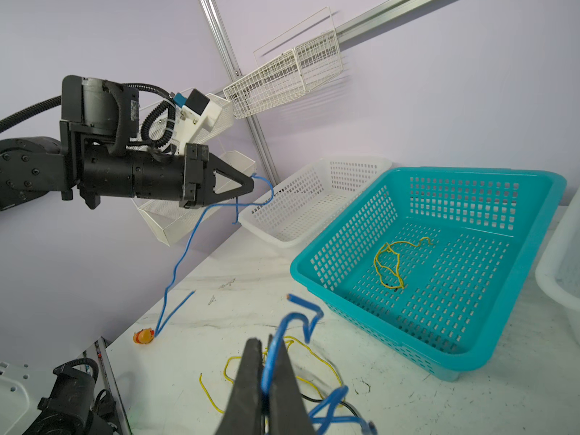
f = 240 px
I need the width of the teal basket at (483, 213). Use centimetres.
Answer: Close to 28.6 cm.
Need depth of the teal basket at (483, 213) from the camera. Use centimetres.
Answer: Estimated at 43.5 cm.
